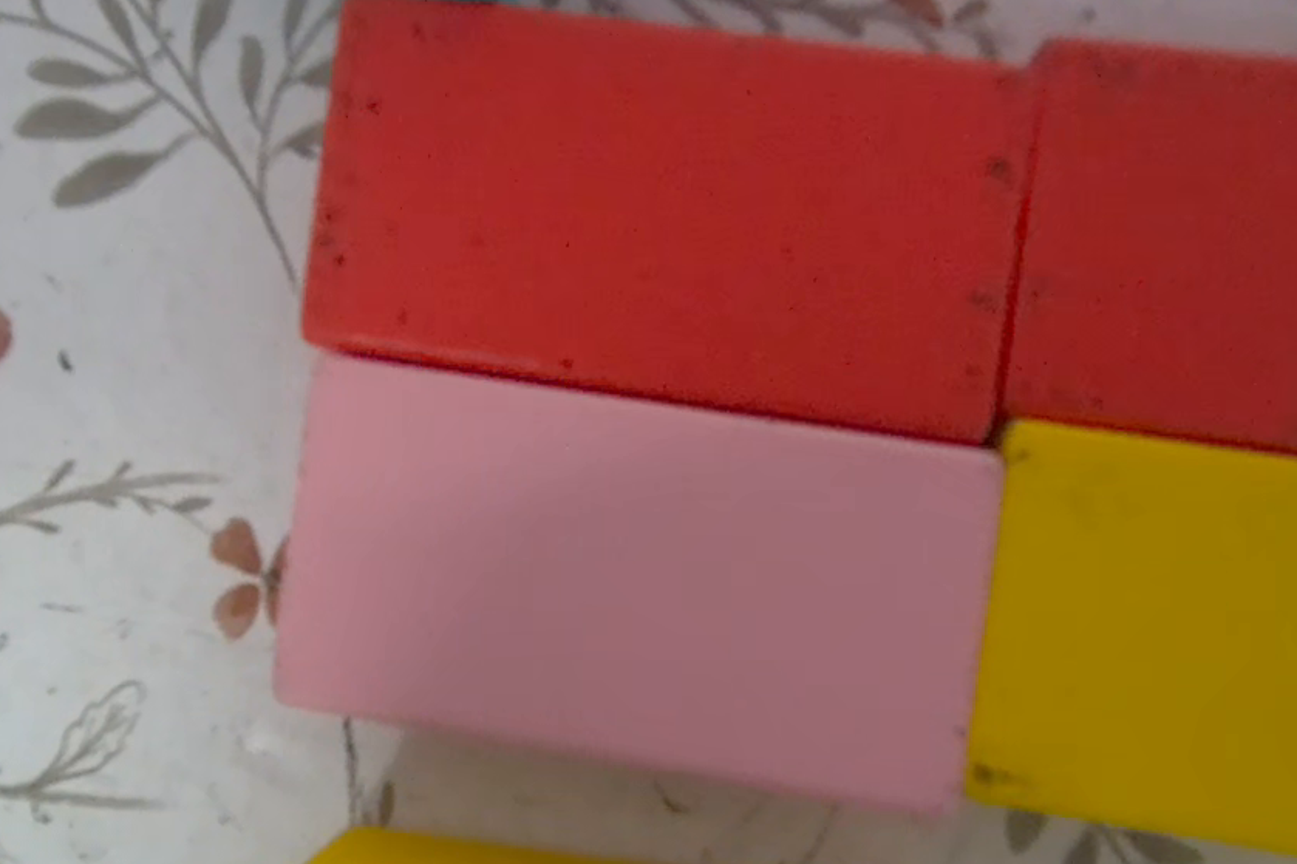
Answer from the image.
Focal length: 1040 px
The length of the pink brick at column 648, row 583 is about 6.0 cm.
